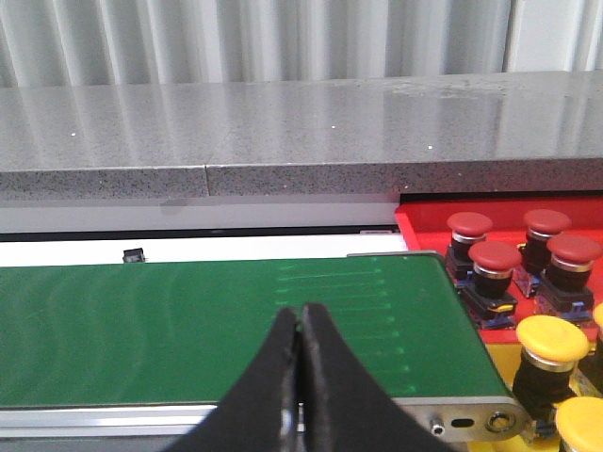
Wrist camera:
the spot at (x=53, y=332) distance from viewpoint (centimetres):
30.8
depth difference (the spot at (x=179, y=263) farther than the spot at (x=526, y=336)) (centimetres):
10.5
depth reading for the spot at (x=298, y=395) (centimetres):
8.4
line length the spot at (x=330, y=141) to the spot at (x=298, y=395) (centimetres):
52.0
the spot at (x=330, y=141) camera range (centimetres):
58.7
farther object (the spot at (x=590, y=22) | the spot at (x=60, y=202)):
spot at (x=590, y=22)
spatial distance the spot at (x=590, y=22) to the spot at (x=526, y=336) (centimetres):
90.8
